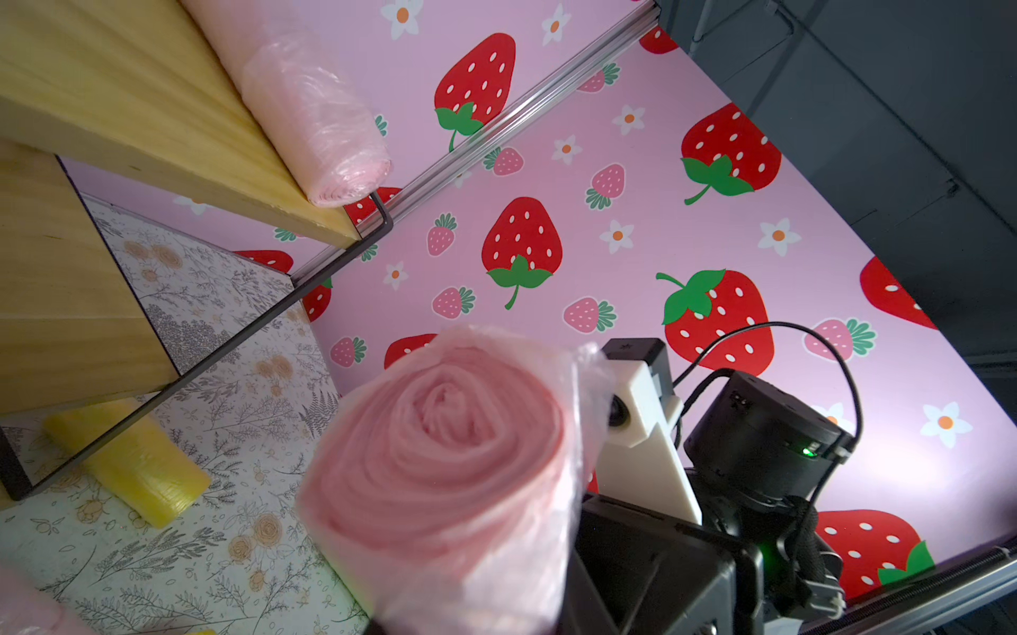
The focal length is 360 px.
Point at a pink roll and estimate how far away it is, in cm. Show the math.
Position in the image: (309, 111)
Endpoints: (251, 112), (332, 59)
Span in the image = sqrt((332 - 251)^2 + (112 - 59)^2) = 97 px
Actual span ≈ 5.0 cm
Distance from the camera = focal length * actual span / span in the image = 360 * 5.0 / 97 = 18.6 cm
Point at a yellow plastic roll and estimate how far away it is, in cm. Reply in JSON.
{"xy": [143, 468], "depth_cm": 33.0}
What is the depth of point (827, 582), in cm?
21.9
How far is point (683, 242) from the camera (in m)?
0.651
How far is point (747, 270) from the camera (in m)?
0.617
